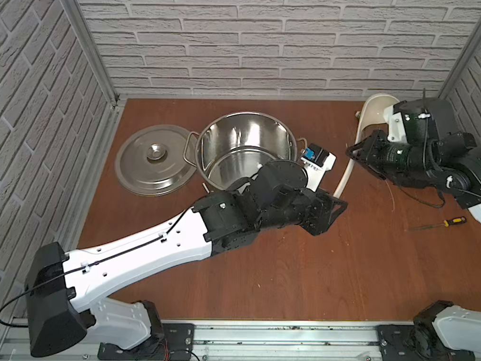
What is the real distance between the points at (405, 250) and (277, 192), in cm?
57.7
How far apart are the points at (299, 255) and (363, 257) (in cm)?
16.1
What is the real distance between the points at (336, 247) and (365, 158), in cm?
40.7
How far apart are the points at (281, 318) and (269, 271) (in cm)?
10.9
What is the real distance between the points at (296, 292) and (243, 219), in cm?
42.4
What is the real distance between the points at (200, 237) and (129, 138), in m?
0.743
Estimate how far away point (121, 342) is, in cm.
59.7
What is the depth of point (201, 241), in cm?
46.6
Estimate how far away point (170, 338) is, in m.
0.757
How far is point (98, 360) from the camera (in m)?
0.734
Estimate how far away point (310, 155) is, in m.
0.588
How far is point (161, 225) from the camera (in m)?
0.478
